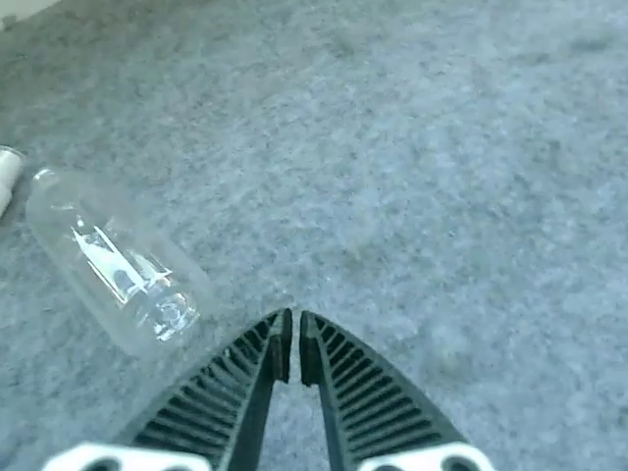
Along the camera's viewing axis, pixel x=10, y=123 is 285 millimetres out.
The camera depth at pixel x=469, y=75 is 237 millimetres.
Of pixel x=195, y=245 and pixel x=83, y=427, the camera is closer to pixel x=83, y=427.
Of pixel x=416, y=59 and pixel x=346, y=430, the one sitting further away is pixel x=416, y=59.
